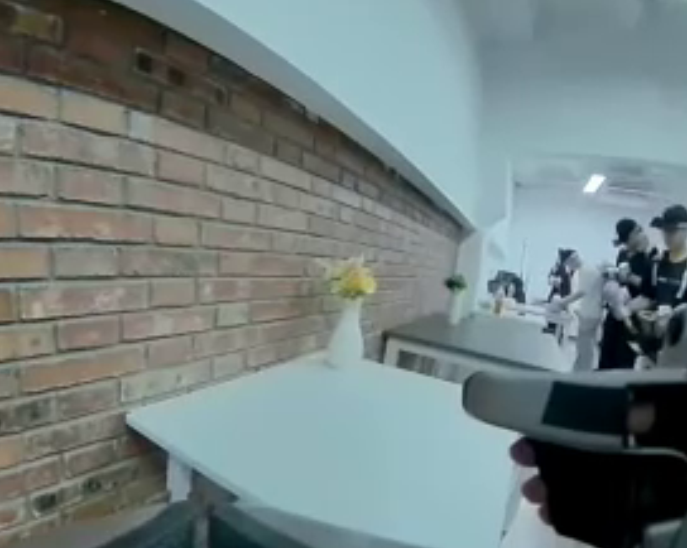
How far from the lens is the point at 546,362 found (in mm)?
1742

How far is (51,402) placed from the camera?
17.69 inches

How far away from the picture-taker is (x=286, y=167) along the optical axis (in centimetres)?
99.3

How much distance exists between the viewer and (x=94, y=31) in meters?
0.473

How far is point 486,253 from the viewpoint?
3740mm

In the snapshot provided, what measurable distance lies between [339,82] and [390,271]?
1064 millimetres

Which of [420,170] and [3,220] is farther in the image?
[420,170]

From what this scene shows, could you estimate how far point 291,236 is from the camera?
3.432 feet

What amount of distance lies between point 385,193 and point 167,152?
45.83 inches

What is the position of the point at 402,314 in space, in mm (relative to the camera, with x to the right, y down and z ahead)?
(325, 216, 2171)

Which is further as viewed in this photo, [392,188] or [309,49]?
[392,188]

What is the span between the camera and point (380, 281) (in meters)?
1.762

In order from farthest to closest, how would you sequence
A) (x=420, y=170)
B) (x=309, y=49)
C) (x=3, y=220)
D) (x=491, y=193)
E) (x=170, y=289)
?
(x=491, y=193)
(x=420, y=170)
(x=309, y=49)
(x=170, y=289)
(x=3, y=220)

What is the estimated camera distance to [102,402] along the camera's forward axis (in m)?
0.537

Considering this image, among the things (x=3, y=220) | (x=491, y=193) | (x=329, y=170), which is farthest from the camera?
(x=491, y=193)

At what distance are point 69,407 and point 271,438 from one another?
0.353 metres

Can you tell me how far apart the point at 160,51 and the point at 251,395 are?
2.363 ft

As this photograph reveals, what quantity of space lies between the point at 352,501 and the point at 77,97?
717 millimetres

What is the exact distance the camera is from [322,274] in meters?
1.230

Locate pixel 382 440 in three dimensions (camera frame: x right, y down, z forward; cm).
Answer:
(8.4, 30.3, 69.4)

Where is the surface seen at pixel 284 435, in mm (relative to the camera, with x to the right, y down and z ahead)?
(-92, 285, 639)

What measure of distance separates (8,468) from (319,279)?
981 millimetres

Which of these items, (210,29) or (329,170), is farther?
(329,170)
